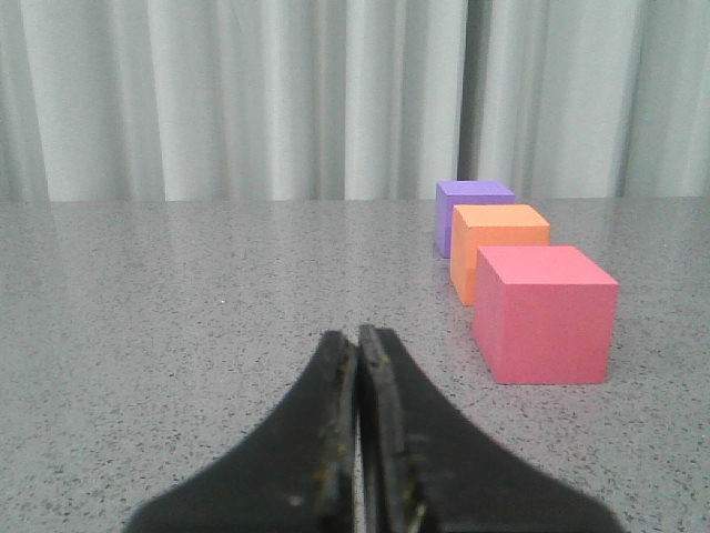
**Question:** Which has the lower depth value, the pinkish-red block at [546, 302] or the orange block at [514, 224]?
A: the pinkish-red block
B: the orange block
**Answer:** A

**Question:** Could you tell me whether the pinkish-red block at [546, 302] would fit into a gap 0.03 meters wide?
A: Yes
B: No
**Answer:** B

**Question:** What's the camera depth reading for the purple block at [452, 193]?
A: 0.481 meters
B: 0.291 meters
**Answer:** A

